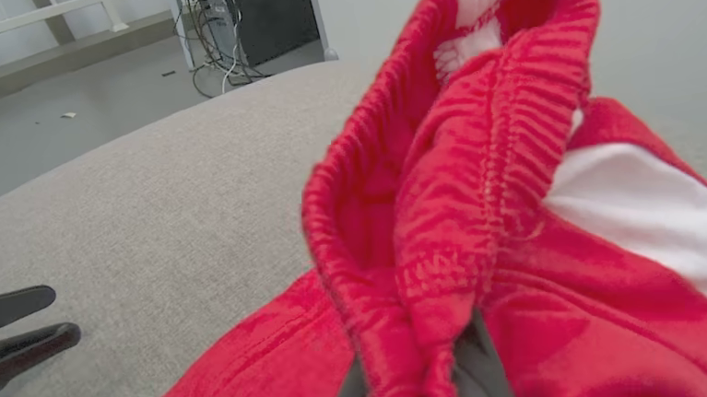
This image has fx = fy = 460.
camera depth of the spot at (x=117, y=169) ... 43 cm
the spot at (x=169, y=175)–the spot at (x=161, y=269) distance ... 13 cm
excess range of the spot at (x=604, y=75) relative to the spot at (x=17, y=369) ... 36 cm
